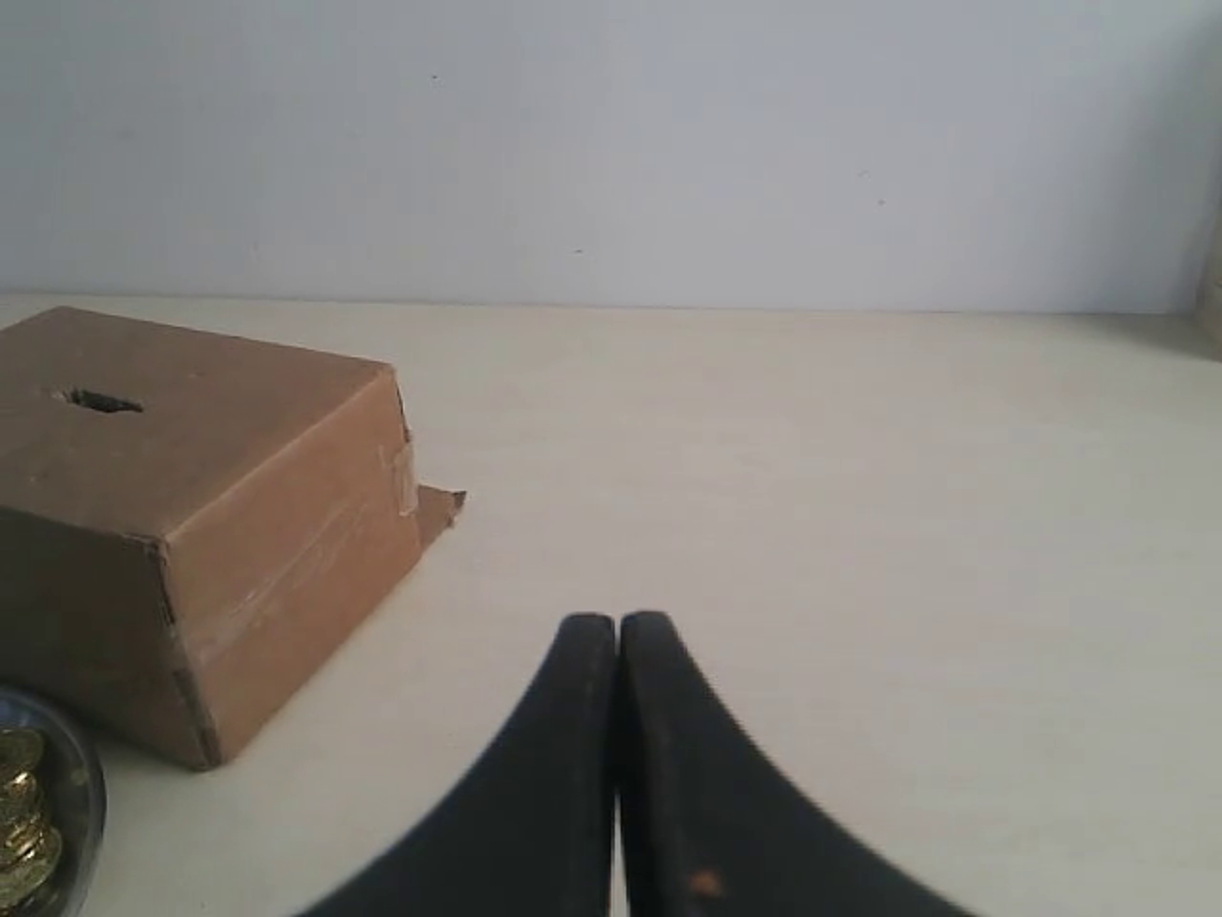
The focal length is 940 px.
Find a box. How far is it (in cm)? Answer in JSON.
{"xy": [214, 507], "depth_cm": 31.1}
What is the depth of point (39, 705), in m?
0.356
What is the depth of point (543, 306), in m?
0.703
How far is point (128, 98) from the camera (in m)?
0.662
